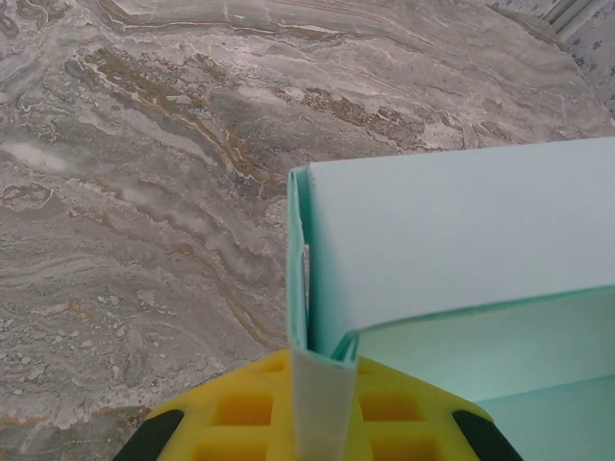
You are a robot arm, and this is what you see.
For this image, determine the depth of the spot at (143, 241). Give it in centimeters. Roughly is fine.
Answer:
approx. 22cm
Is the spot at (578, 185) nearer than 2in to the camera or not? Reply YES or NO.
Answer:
NO
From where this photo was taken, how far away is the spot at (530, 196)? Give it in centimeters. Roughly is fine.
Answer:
approx. 8cm
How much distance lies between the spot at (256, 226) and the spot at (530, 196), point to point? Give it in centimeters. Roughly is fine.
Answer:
approx. 18cm
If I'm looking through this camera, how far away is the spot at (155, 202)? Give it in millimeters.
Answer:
approx. 228mm
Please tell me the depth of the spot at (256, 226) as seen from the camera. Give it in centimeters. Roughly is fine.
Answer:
approx. 25cm
